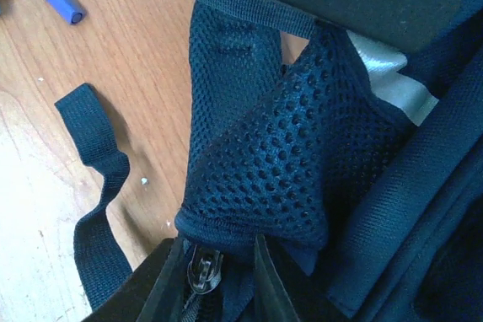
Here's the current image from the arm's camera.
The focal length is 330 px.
Q: To keep a napkin apart from the bag at x=319, y=169, which side of the photo, right or left, should it be placed on?
A: left
Q: As the camera sees it, are both 'the gripper isn't left of the blue-capped white marker at x=66, y=1' and 'the blue-capped white marker at x=66, y=1 isn't right of the gripper' true?
A: yes
Q: Stitching this image onto the left end of a panorama, would the dark strap at x=103, y=266 sit nearer the stitch line than the far edge?
A: no
Q: If a banner gradually covered the image from the bottom up, which of the blue-capped white marker at x=66, y=1 or the dark strap at x=103, y=266 would be hidden first?
A: the dark strap
